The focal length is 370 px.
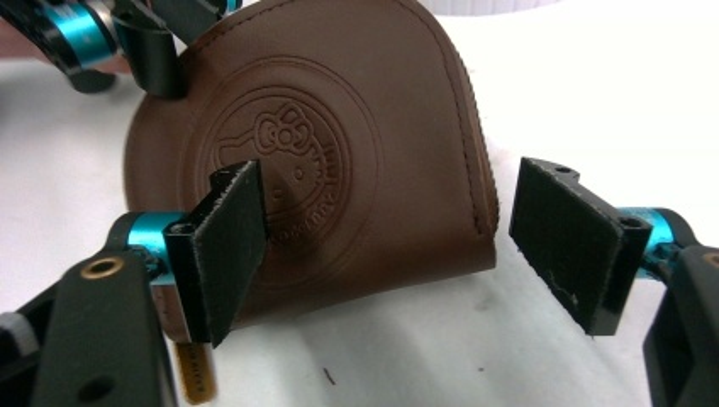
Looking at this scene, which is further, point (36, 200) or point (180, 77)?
point (36, 200)

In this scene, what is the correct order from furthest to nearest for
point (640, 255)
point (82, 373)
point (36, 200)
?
point (36, 200) → point (640, 255) → point (82, 373)

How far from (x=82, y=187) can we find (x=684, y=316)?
0.23m

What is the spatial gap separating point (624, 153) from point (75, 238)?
0.22 metres

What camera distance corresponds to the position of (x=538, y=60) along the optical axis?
155 mm

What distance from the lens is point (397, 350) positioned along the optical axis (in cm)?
10.6

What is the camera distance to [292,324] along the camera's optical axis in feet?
0.39

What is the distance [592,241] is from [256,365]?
0.319 ft

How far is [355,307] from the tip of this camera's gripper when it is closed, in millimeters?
26

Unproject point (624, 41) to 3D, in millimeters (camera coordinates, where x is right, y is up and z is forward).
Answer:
(109, 67, 149)

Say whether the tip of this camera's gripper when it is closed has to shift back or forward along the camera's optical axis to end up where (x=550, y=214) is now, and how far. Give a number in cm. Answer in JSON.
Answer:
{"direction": "back", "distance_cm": 3.4}

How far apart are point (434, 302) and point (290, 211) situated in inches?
2.02

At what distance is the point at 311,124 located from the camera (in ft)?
0.33

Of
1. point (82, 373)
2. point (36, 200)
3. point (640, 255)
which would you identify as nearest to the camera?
point (82, 373)

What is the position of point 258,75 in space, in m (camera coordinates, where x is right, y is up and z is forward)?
(-0.028, 0.037, 0.104)

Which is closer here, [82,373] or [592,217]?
[82,373]

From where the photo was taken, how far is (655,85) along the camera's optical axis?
134 mm

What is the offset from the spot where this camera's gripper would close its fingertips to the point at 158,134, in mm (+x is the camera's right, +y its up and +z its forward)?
(-71, 30, 1)

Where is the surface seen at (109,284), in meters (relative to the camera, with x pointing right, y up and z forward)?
(-0.037, -0.012, 0.054)

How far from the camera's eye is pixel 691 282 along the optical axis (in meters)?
0.05

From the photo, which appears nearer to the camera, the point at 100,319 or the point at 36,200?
the point at 100,319

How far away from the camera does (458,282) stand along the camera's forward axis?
11.2 centimetres

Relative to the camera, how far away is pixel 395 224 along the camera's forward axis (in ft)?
0.32

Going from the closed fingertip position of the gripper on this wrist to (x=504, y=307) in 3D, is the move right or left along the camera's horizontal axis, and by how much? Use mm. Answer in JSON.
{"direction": "right", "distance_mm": 33}

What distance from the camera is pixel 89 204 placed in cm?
17.3

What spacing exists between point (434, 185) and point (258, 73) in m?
0.06

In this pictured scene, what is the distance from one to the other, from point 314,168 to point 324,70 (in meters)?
0.03
